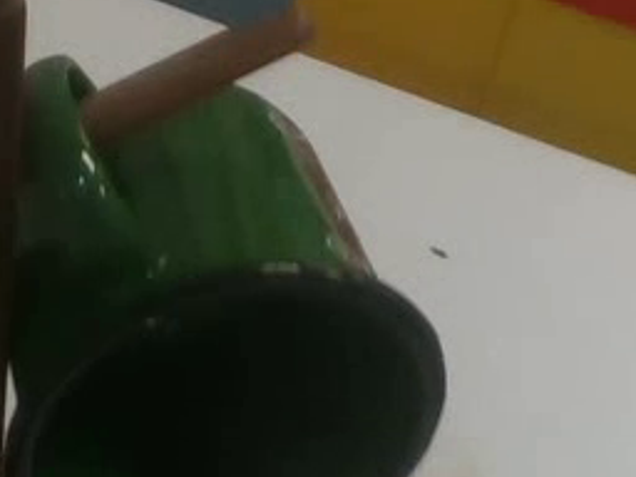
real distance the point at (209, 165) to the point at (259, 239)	2.4 centimetres
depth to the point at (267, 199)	29.6 centimetres
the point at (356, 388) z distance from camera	32.4 centimetres
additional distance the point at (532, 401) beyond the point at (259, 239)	37.4 centimetres
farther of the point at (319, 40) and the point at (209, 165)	The point at (319, 40)
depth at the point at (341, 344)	32.4 centimetres
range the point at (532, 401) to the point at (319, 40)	50.1 centimetres
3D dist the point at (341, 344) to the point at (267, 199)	4.4 centimetres
